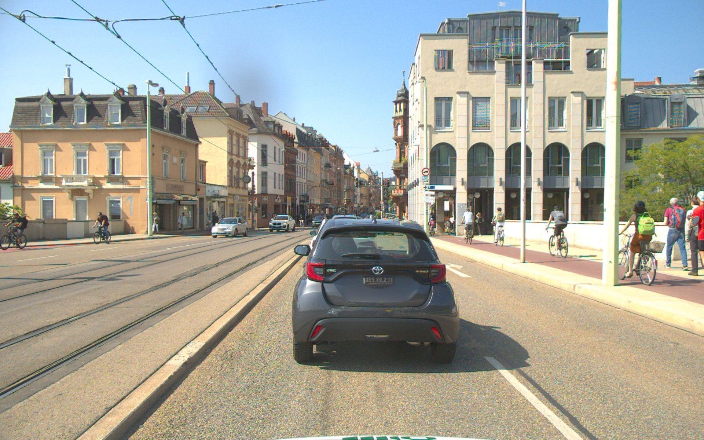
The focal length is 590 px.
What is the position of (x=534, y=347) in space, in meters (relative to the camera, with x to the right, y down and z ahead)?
(2.16, 1.52, 7.23)

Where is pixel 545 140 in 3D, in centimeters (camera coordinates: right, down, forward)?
(1423, -550, 4478)

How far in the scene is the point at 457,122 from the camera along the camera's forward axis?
4496cm

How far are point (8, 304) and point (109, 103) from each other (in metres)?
40.9

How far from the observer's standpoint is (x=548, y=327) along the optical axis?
8493 millimetres

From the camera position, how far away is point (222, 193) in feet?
205

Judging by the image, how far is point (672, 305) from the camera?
9.38 metres

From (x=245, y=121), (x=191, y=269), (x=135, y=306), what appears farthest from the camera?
(x=245, y=121)

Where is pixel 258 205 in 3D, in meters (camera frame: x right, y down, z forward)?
(-12.19, -1.26, 72.75)

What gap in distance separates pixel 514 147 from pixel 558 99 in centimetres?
473

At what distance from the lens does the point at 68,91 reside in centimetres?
5425

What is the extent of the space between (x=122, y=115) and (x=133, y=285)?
3843 cm

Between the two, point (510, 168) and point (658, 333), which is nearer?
point (658, 333)

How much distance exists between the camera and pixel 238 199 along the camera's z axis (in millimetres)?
68467

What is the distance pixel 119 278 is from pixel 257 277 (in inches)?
129

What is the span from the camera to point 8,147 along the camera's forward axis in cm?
5109

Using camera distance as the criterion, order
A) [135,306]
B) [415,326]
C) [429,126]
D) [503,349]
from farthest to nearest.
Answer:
[429,126] → [135,306] → [503,349] → [415,326]

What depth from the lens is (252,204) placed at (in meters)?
77.9

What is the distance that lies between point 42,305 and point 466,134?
38.4 meters

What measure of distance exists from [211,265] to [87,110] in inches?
1398

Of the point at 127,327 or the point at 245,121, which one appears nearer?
the point at 127,327

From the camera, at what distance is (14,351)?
20.7 feet
